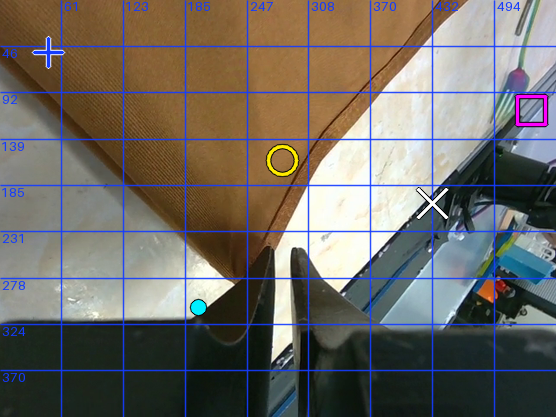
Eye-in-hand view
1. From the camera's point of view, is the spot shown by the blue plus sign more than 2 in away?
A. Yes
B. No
A
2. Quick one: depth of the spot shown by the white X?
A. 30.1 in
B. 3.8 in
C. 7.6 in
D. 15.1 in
D
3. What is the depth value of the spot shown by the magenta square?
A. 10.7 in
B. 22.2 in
B
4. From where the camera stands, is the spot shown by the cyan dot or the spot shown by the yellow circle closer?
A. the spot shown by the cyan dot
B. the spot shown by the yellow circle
A
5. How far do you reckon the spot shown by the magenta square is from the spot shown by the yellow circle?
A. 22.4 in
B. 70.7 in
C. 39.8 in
A
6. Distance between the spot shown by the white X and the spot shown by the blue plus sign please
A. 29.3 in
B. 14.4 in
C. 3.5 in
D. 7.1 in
B
